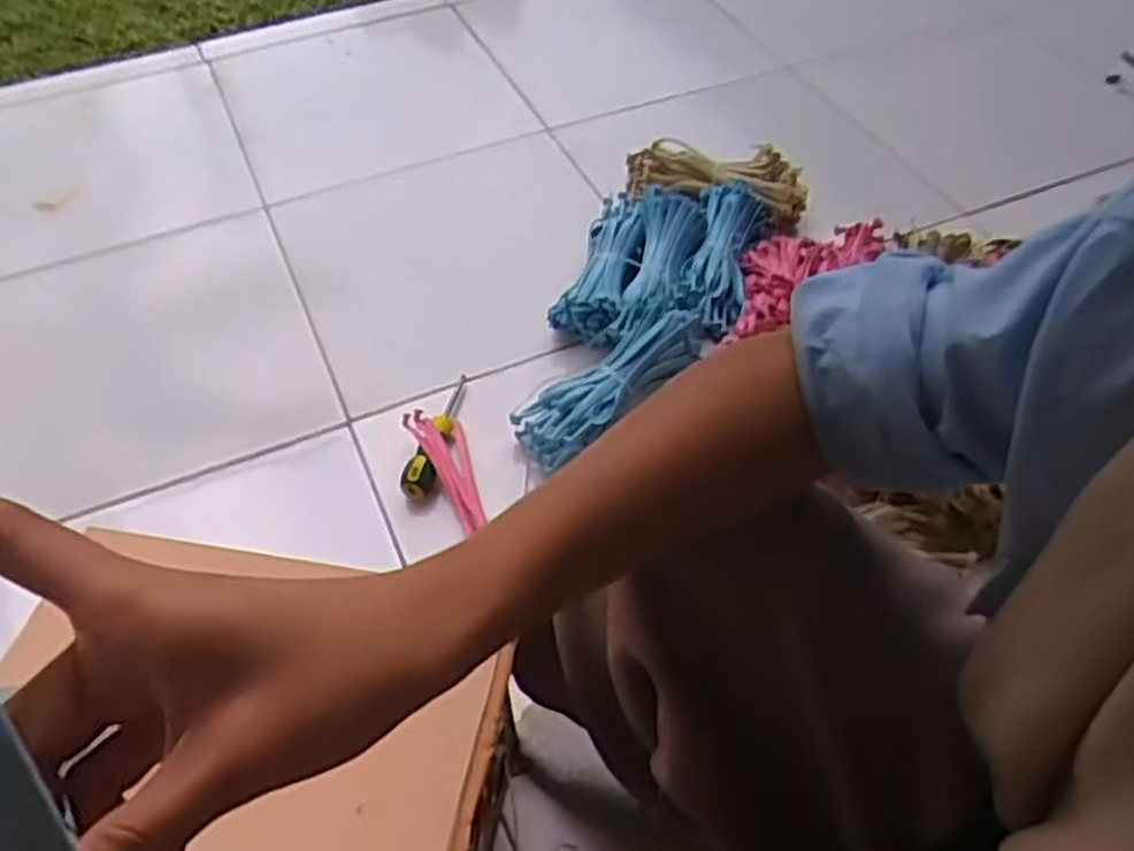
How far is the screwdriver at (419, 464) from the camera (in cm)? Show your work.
Edge pixels: (462, 373), (418, 502)
True span across the line of sight ~ 13.7 cm
Span in the image = sqrt((462 - 418)**2 + (502 - 373)**2) = 136 px
Focal length ~ 900 px
Depth = focal length * true span / span in the image = 900 * 13.7 / 136 = 90.7 cm
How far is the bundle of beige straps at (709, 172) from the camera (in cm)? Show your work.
Edge pixels: (629, 153), (808, 198)
True span across the line of sight ~ 22.8 cm
Span in the image = sqrt((808 - 629)**2 + (198 - 153)**2) = 185 px
Depth = focal length * true span / span in the image = 900 * 22.8 / 185 = 110.9 cm
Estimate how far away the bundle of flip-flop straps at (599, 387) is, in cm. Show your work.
Edge pixels: (523, 451), (697, 313)
True span across the line of sight ~ 21.9 cm
Span in the image = sqrt((697 - 523)**2 + (451 - 313)**2) = 222 px
Depth = focal length * true span / span in the image = 900 * 21.9 / 222 = 88.8 cm
